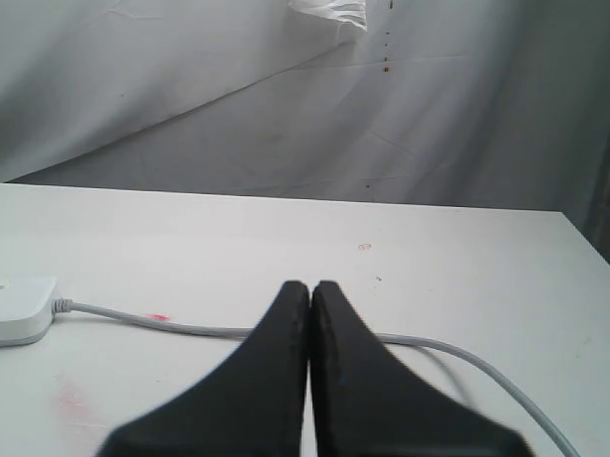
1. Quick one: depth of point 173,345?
Around 435mm.
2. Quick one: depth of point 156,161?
Around 1042mm.
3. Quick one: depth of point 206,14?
Around 908mm.
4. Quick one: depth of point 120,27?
Around 908mm.
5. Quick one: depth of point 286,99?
Around 990mm.
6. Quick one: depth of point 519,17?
Around 933mm.
